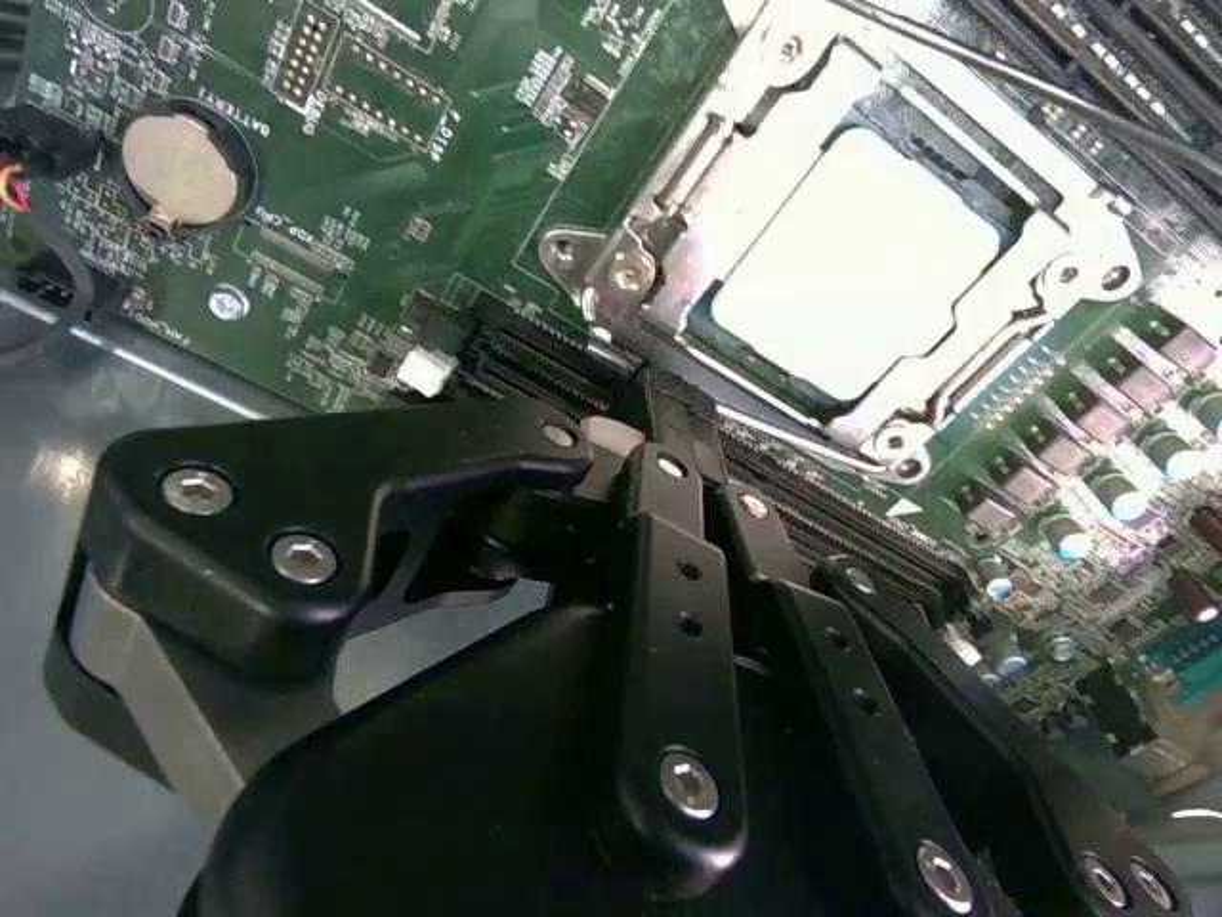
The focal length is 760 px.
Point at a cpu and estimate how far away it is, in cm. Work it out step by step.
Location: (860, 258)
Opposite edges: (786, 369), (935, 178)
Size in the image = √((935 − 786)² + (369 − 178)²) = 242 px
True size ≈ 4.4 cm
Distance = focal length × true size / size in the image = 760 × 4.4 / 242 = 13.8 cm
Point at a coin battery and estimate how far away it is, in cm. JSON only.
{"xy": [184, 167], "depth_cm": 13.5}
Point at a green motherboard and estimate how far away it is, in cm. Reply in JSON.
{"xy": [442, 172], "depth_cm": 14.1}
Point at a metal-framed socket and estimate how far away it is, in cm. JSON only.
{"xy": [650, 230], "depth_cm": 14.2}
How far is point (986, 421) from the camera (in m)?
0.171
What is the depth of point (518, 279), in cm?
15.3
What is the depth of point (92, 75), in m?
0.132
